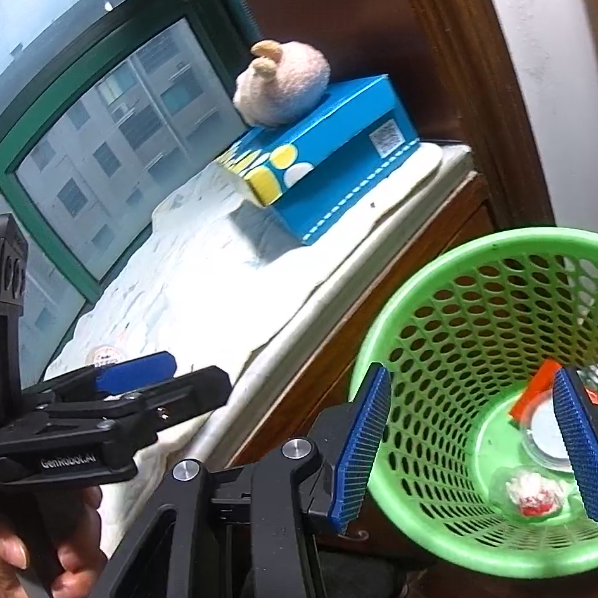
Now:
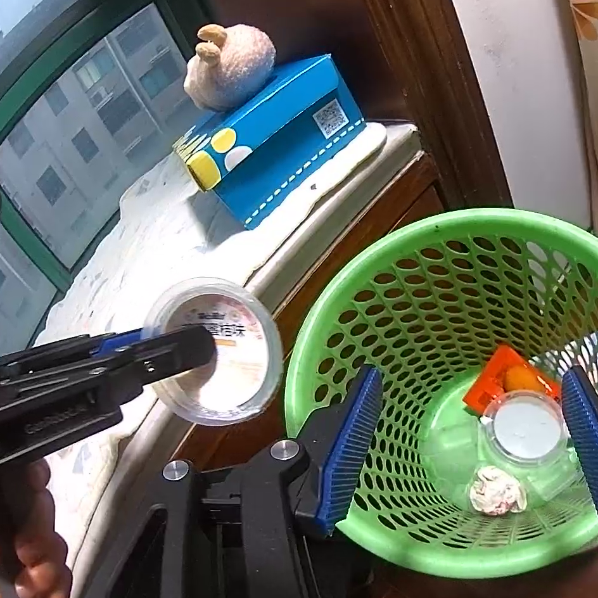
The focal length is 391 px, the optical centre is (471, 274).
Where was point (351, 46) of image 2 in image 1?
[405, 67]
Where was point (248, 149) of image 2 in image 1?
[309, 165]
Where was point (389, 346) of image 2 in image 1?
[443, 361]
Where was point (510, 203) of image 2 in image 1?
[553, 221]
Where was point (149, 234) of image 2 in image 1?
[189, 248]
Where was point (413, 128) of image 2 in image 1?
[466, 149]
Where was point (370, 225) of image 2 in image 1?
[427, 242]
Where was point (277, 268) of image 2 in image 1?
[340, 283]
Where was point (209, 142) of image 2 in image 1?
[268, 158]
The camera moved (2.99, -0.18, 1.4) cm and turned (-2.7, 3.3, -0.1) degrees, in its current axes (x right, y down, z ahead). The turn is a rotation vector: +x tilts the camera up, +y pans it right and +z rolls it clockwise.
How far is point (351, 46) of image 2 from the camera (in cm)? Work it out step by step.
In image 1: (405, 67)
Lens distortion: too large to triangulate
Depth ≈ 30.4 cm
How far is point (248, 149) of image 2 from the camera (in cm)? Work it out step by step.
In image 1: (309, 165)
Lens distortion: too large to triangulate
Depth ≈ 26.9 cm
